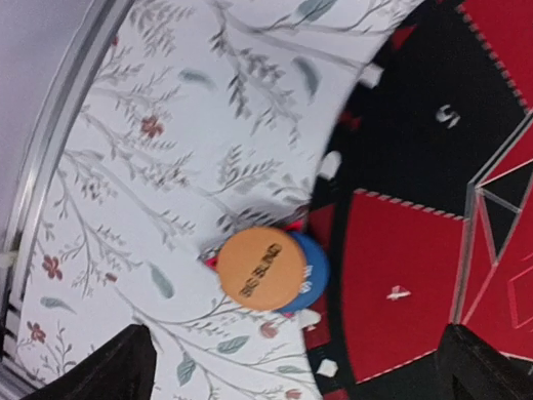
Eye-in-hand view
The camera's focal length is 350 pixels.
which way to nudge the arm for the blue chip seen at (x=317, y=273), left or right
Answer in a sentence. With respect to the fingers, the blue chip seen at (x=317, y=273) is located on the right.
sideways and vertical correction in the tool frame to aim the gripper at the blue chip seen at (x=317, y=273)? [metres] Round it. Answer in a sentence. In the gripper's frame, pointing the fingers straight at the blue chip seen at (x=317, y=273) calls for a shift of 0.01 metres to the right and 0.05 metres down.
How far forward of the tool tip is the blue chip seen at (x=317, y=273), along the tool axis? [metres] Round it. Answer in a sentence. For the fingertips to be even with the blue chip seen at (x=317, y=273), the arm must advance 0.08 metres.
